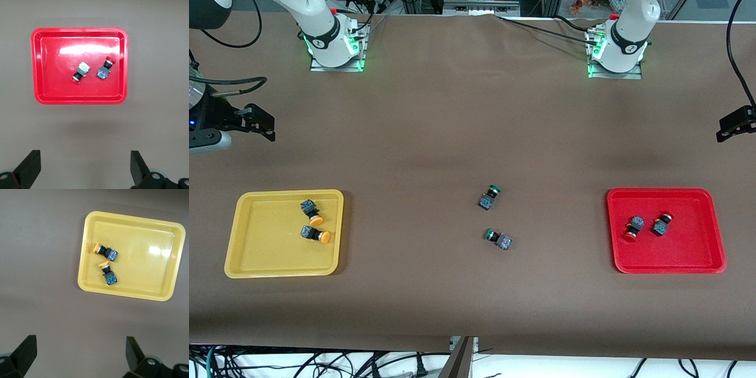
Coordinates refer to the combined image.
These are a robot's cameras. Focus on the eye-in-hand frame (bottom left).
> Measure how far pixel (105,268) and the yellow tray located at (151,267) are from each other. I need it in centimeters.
About 16.6 centimeters.
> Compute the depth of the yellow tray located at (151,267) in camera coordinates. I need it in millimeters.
About 542 millimeters.
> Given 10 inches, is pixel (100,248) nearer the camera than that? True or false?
False.
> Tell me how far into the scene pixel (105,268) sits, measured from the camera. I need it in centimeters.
About 51.6 centimeters.
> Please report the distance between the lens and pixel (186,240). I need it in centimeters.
About 52.9 centimeters.
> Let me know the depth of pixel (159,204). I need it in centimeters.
About 51.2 centimeters.
